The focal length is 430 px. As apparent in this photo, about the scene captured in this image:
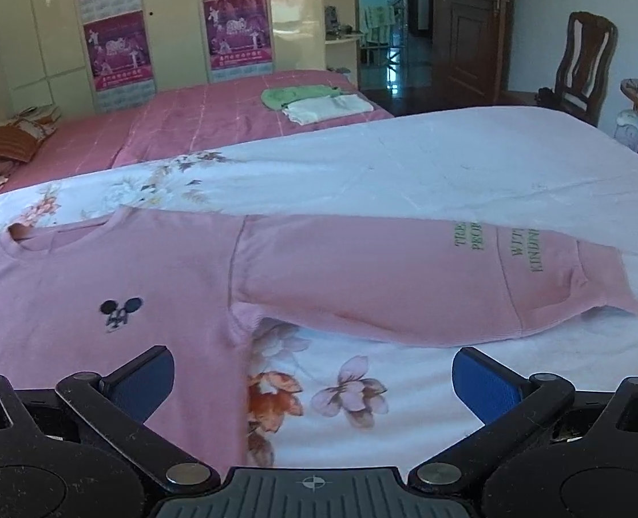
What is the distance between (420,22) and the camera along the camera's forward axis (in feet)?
14.588

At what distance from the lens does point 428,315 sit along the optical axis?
35.0cm

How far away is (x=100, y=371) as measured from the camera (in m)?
0.314

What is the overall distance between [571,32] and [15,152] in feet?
9.828

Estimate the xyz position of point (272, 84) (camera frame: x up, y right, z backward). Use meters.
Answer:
(0.812, -0.218, -1.870)

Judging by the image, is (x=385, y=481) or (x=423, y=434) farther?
(x=423, y=434)

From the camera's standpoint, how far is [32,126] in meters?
1.688

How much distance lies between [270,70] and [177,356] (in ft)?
8.313

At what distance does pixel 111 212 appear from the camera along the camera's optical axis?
0.516 m

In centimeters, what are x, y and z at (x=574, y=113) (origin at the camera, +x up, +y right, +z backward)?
(82.6, 147.6, -204.3)

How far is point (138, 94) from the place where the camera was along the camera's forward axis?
2.375 meters

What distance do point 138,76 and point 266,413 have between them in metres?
2.604

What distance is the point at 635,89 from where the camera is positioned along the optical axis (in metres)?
1.382

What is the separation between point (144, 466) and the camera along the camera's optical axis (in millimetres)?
59

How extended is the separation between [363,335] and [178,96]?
1.860 m

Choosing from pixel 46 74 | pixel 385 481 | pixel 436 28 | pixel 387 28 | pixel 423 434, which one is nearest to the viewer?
pixel 385 481

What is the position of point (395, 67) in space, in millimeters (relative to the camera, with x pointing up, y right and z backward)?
(1971, 791, -4066)

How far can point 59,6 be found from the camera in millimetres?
1897

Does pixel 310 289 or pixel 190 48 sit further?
pixel 190 48

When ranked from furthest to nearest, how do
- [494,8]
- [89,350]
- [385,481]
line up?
1. [494,8]
2. [89,350]
3. [385,481]

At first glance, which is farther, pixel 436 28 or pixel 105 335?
pixel 436 28

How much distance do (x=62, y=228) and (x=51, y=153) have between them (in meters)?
1.464

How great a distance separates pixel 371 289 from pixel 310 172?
23.6 centimetres
